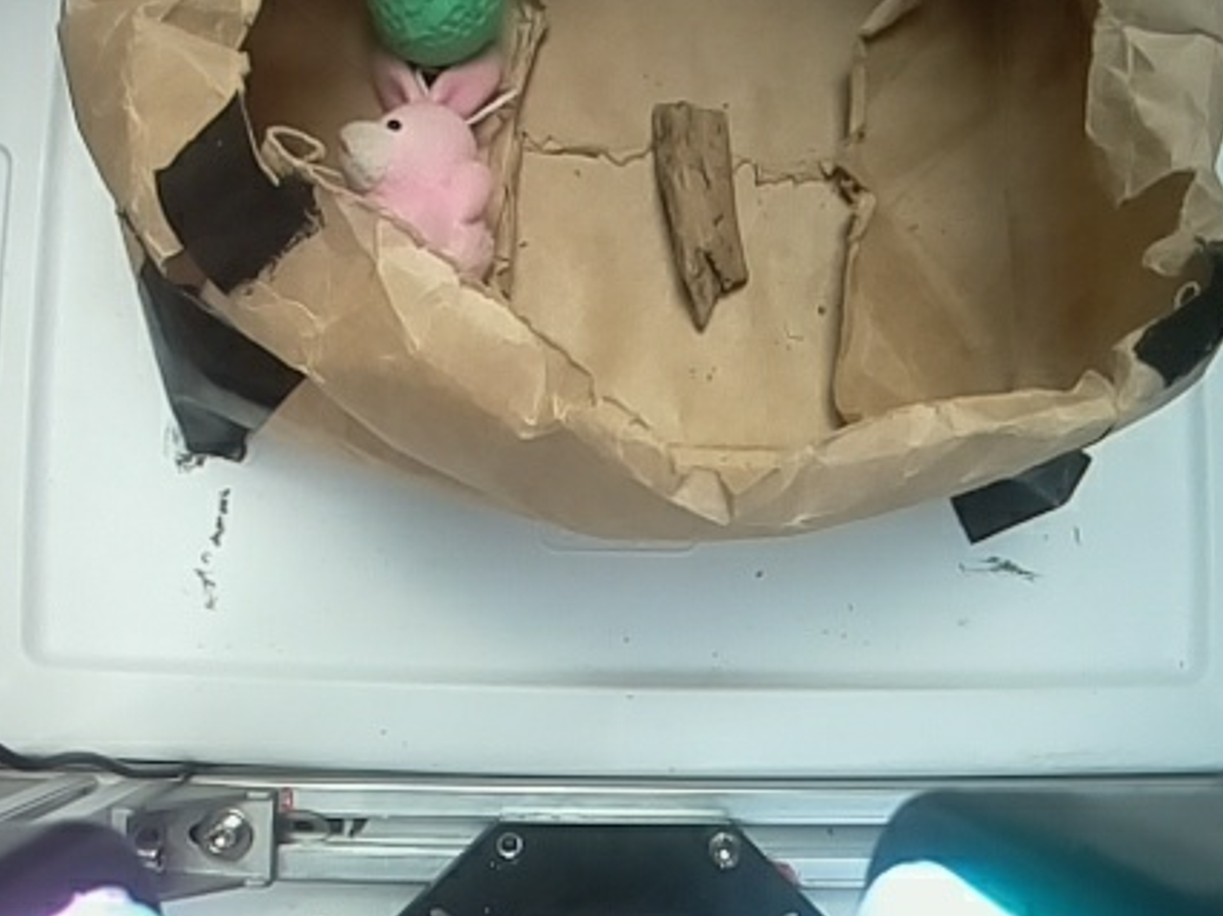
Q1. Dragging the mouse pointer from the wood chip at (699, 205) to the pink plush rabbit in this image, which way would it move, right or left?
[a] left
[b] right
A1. [a] left

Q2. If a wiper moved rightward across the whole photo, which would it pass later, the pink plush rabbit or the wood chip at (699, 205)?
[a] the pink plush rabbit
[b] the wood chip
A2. [b] the wood chip

